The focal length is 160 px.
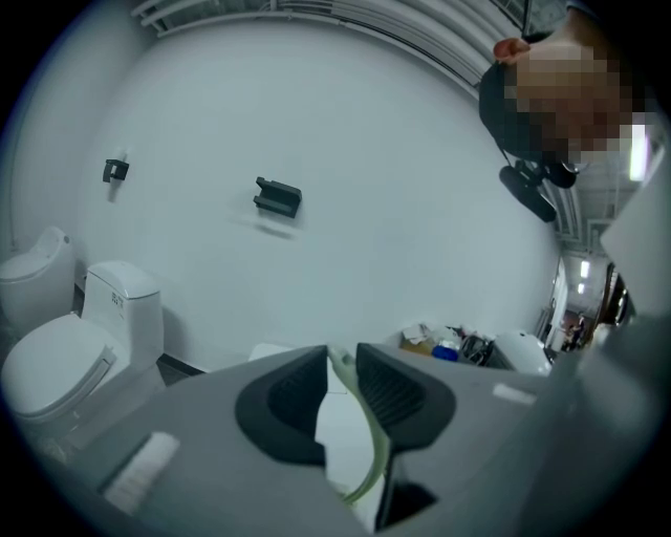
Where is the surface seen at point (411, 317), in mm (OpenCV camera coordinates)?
(397, 268, 801)

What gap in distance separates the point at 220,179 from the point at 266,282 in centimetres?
51.2

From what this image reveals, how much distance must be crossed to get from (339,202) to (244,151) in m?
0.49

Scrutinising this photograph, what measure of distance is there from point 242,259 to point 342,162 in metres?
0.61

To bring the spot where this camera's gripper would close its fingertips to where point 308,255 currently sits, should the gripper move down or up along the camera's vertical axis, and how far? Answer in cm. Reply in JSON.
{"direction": "up", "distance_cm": 10.9}

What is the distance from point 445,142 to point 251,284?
4.238 ft

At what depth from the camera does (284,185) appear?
0.52 meters

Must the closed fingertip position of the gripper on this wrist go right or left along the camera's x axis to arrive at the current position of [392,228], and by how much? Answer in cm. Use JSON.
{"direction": "right", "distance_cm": 24.1}

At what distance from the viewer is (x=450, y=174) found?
2.292 feet

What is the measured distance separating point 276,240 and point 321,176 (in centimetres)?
33.5

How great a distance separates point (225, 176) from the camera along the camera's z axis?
0.55m

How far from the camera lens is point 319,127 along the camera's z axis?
0.57m

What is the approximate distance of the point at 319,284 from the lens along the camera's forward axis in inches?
27.42

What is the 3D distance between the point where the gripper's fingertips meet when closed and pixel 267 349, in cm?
59.4

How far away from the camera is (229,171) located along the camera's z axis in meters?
0.55

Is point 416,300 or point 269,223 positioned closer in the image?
point 269,223

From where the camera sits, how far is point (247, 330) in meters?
0.68

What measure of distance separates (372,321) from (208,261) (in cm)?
84.1

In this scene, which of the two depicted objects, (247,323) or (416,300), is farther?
(416,300)

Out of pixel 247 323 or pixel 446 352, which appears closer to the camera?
pixel 446 352

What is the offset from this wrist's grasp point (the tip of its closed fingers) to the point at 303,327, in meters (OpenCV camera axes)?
(-0.178, 0.232, 0.611)

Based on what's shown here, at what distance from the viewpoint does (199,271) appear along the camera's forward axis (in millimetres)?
596

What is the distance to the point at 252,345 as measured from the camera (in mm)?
696

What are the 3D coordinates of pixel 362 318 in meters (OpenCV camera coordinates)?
(0.116, 0.248, 0.758)

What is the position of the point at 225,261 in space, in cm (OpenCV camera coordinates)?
(-50.1, -3.0, 61.5)
